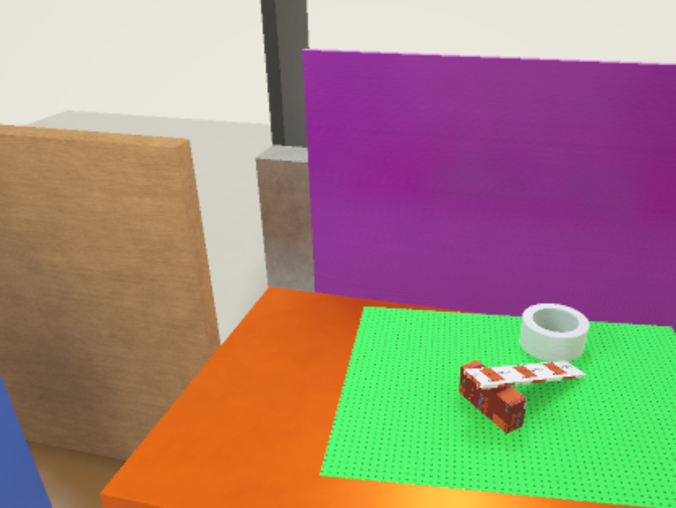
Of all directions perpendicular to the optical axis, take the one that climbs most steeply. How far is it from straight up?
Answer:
Approximately 26 degrees.
